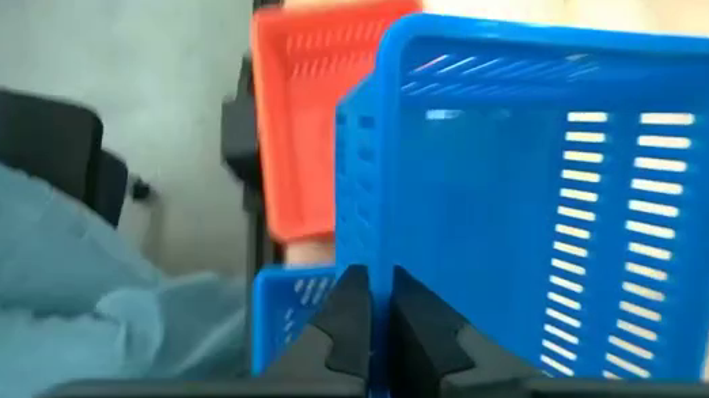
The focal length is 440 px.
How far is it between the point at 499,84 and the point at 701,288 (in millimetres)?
85

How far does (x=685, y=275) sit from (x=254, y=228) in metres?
0.238

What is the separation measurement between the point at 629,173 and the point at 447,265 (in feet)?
0.230

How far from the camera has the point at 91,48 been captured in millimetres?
1289

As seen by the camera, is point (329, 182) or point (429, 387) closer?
point (429, 387)

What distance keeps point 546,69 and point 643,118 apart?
5.5 centimetres

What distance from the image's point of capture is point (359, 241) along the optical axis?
0.345ft

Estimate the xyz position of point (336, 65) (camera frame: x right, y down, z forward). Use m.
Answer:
(-0.014, -0.100, 0.333)

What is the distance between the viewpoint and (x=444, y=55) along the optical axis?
0.343 ft

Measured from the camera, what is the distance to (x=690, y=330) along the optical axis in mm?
135

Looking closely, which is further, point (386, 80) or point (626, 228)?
point (626, 228)

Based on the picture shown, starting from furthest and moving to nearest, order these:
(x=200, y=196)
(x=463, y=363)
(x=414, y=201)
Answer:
(x=200, y=196) → (x=414, y=201) → (x=463, y=363)

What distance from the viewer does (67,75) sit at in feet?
4.130

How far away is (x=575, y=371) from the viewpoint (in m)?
0.170

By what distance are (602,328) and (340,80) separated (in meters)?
0.244

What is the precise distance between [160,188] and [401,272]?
3.776 ft

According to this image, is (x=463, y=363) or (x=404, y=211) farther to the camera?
(x=404, y=211)

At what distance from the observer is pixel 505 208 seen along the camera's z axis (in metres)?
0.178

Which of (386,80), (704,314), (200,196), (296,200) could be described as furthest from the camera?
(200,196)

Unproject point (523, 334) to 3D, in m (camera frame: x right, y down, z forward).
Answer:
(0.069, 0.056, 0.182)

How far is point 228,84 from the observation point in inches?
48.33

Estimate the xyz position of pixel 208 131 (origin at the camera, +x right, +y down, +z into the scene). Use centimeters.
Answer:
(-39.7, -18.4, 118.1)

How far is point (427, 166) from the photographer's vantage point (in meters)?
0.170
